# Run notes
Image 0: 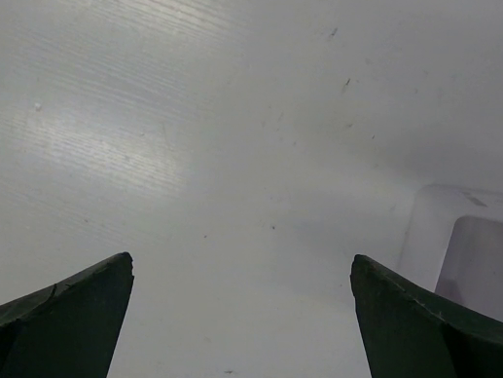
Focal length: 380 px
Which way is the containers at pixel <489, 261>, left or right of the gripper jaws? Right!
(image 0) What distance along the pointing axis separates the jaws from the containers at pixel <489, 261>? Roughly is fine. About 6 cm, forward only.
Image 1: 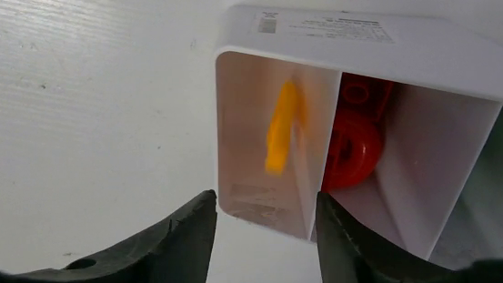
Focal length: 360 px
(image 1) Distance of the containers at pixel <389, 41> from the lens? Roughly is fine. I'd estimate 16 cm.
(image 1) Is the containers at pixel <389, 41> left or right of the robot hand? Right, judging by the image.
